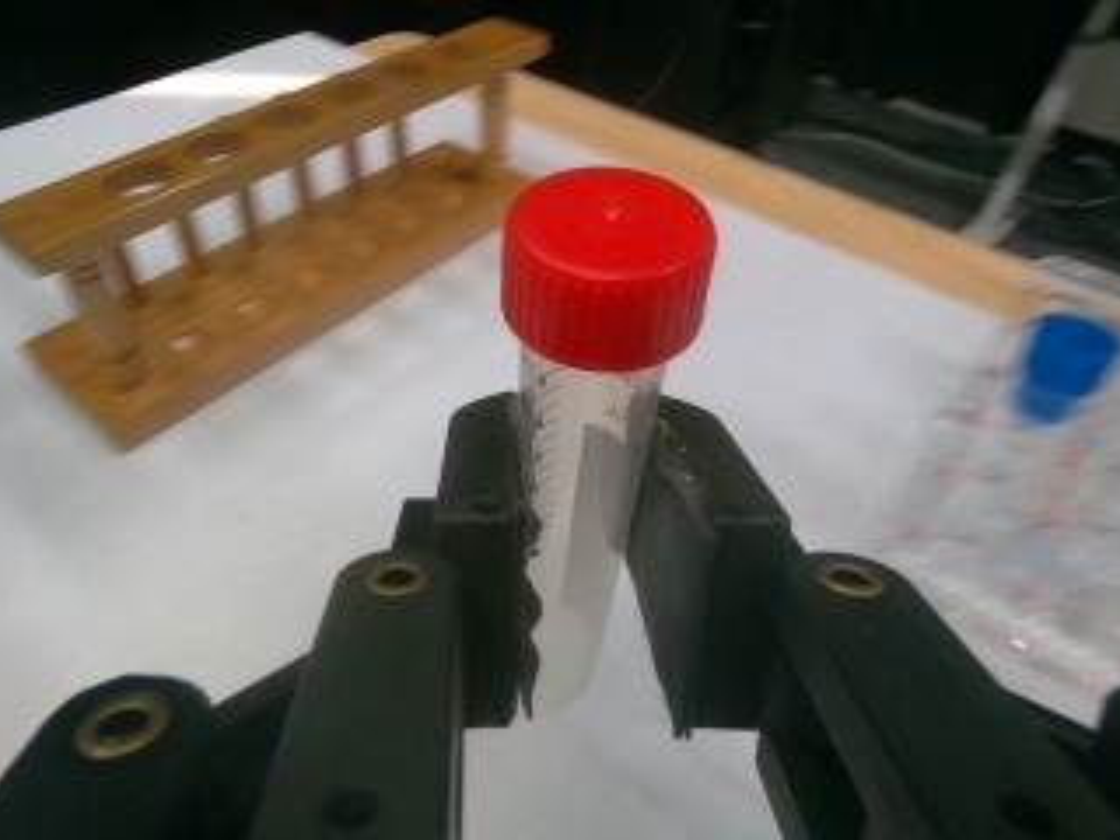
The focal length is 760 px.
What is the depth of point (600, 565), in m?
0.091
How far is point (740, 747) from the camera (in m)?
0.207
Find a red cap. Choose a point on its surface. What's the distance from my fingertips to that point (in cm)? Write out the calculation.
Where the fingertips would meet: pixel (563, 463), depth ≈ 11.2 cm
Red cap: pixel (610, 229), depth ≈ 5.9 cm
Forward = object depth − fingertip depth = 5.9 − 11.2 = -5.3 cm
Right of the fingertips ≈ 0.0 cm
Down from the fingertips ≈ -2.1 cm
Total distance = √(forward² + right² + down²) = √((-5.3)² + 0.0² + (-2.1)²) = 5.7 cm
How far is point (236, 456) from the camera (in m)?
0.276
